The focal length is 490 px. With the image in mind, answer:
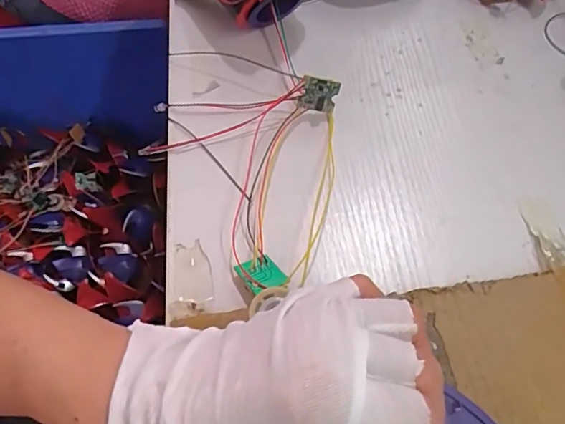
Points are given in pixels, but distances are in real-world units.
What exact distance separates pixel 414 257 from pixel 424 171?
0.062m

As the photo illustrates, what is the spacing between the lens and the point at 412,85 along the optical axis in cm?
35.1

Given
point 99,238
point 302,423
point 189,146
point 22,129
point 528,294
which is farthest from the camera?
point 22,129

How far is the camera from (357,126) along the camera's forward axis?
330 millimetres

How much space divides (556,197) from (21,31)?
60.2 centimetres

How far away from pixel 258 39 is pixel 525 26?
0.207 m

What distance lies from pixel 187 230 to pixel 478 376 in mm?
174

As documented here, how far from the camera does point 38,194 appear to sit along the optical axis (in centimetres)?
65.6

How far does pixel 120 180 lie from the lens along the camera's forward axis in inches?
26.34

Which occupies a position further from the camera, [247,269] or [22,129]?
[22,129]

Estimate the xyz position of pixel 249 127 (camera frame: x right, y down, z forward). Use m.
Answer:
(-0.022, -0.057, 0.332)

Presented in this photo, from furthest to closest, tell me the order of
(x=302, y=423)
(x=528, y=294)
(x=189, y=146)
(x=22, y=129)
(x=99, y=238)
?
1. (x=22, y=129)
2. (x=99, y=238)
3. (x=189, y=146)
4. (x=528, y=294)
5. (x=302, y=423)

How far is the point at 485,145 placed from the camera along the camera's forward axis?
0.325 m

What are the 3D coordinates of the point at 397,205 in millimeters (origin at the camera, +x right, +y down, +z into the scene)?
(70, -4, 300)

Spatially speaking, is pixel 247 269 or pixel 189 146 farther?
pixel 189 146

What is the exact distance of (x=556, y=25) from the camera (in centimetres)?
38.2

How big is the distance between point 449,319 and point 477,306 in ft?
0.059

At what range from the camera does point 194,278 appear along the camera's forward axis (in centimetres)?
27.9

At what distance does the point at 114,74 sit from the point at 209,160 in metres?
0.393

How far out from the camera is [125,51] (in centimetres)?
61.9

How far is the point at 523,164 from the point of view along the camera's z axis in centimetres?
31.7

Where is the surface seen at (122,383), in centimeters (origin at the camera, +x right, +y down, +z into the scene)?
(-6.0, 6.5, 18.8)

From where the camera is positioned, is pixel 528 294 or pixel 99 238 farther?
pixel 99 238
